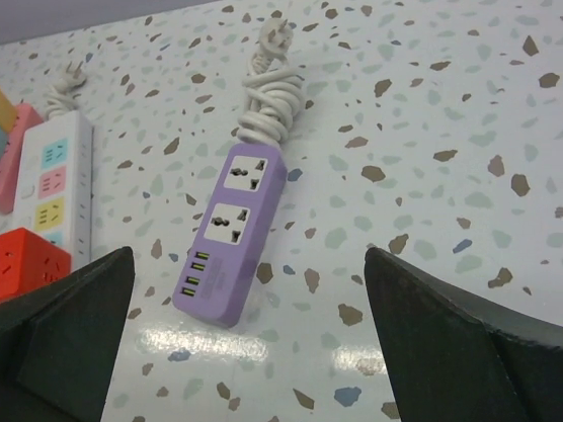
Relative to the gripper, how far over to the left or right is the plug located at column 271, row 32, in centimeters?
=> 2.0 centimeters right
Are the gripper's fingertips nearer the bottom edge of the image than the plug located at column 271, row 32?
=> yes
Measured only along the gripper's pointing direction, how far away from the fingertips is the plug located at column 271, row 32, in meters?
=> ~0.291 meters
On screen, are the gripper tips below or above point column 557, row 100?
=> below
